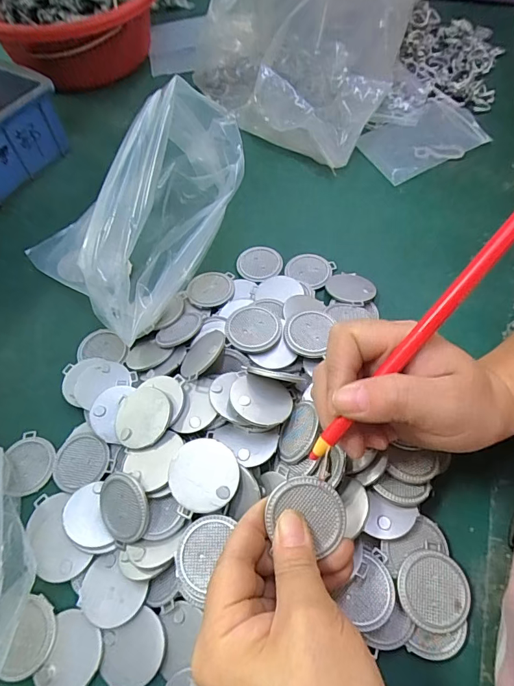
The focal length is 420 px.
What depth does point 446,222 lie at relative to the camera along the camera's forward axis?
39.6 centimetres

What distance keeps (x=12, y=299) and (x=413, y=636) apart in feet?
1.30

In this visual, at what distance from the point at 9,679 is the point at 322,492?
0.20 metres

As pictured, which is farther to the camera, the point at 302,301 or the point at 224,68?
the point at 224,68

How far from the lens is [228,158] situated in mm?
326

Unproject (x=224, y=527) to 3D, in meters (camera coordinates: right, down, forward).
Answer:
(-0.018, 0.103, 0.237)

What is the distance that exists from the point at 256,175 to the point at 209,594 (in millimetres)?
392

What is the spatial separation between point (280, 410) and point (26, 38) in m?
0.50

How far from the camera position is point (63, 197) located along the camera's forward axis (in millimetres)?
443

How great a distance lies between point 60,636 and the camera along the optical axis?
0.24 meters

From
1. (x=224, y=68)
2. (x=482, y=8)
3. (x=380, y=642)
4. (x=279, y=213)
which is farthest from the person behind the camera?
(x=482, y=8)

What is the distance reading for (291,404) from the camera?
0.27 meters

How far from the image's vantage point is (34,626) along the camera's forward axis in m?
0.24

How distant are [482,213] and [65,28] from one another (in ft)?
1.57

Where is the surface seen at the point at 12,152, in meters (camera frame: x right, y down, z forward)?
(-0.247, -0.192, 0.425)

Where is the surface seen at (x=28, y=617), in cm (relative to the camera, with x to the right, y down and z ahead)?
(-13.4, 16.1, 24.8)

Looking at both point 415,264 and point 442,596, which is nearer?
point 442,596

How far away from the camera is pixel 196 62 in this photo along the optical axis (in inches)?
21.18

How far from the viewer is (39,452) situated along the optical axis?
30.1cm

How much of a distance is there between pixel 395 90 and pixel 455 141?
0.322 feet

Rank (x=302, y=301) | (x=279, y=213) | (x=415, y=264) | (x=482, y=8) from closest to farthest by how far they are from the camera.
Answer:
(x=302, y=301) < (x=415, y=264) < (x=279, y=213) < (x=482, y=8)

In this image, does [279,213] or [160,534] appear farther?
[279,213]

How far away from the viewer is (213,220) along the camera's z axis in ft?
1.09
